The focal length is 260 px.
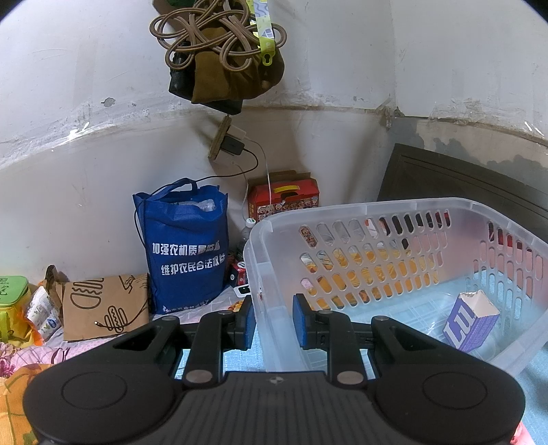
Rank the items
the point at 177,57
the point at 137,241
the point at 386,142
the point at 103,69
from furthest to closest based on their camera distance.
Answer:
the point at 386,142 > the point at 137,241 > the point at 103,69 > the point at 177,57

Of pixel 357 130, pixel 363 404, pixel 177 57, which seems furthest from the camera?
pixel 357 130

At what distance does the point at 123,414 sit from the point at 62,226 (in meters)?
0.798

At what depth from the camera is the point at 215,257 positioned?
70.5 cm

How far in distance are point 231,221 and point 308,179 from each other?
32.4cm

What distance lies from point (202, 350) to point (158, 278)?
25.81 inches

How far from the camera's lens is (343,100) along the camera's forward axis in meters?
0.876

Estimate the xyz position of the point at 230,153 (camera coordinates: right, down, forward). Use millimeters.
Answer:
(-128, -267, 728)

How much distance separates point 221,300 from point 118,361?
28.40 inches

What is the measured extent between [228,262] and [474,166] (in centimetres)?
99.3

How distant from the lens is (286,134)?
0.830 metres

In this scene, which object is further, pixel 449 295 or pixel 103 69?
pixel 103 69

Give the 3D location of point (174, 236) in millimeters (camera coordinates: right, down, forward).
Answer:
(-256, -15, 630)

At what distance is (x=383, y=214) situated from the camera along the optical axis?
8.61 inches

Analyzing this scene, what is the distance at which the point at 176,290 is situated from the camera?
0.678 meters

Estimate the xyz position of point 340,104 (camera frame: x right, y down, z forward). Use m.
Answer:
(0.264, -0.540, 0.875)

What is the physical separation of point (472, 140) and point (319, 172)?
2.227 feet

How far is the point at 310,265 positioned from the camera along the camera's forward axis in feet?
0.782

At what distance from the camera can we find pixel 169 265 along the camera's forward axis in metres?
0.644

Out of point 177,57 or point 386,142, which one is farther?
point 386,142

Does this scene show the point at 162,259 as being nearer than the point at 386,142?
Yes

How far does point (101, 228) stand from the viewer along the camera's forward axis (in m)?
0.640

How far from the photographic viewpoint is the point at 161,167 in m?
0.669
